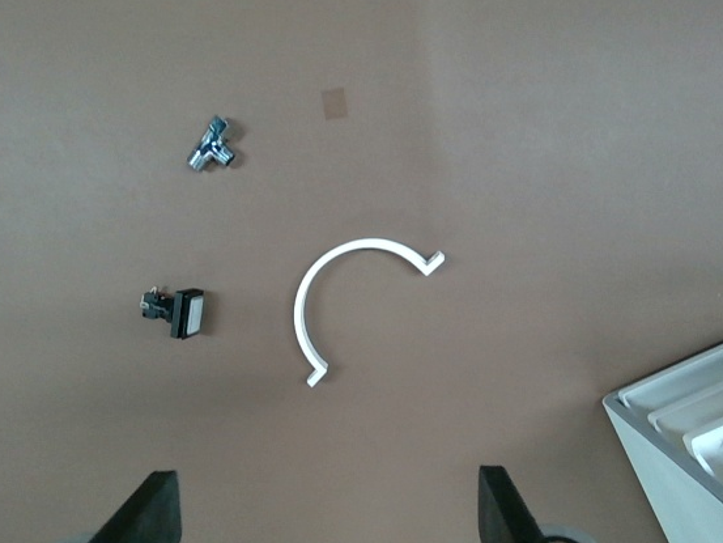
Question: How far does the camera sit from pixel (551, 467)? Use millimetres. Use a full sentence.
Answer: The camera is separated from pixel (551, 467) by 568 mm.

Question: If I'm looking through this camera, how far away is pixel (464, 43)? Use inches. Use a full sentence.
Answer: In camera coordinates, pixel (464, 43) has a depth of 20.3 in.

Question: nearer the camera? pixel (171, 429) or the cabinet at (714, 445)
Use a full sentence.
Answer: Of pixel (171, 429) and the cabinet at (714, 445), nearest the camera position is the cabinet at (714, 445).

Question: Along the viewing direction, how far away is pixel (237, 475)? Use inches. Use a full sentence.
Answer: Pixel (237, 475) lies at roughly 22.8 in from the camera.

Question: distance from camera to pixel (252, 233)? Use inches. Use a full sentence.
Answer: The camera sees pixel (252, 233) at a depth of 21.4 in.

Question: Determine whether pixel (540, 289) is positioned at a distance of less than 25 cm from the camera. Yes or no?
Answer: no

